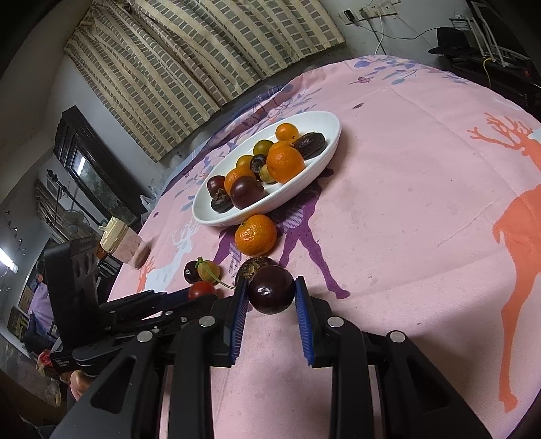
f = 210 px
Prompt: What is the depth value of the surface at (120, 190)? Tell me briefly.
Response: Estimated at 135.3 cm.

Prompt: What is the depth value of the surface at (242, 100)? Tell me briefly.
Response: Estimated at 102.4 cm.

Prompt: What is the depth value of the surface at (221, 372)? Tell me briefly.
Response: Estimated at 13.9 cm.

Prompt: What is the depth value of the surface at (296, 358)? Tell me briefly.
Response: Estimated at 11.8 cm.

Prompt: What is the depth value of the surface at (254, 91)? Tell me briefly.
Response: Estimated at 98.1 cm.

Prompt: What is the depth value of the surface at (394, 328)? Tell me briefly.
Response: Estimated at 9.5 cm.

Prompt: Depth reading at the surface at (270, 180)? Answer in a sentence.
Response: The depth is 26.4 cm.

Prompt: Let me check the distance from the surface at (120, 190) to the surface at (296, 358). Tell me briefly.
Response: Estimated: 180.9 cm.

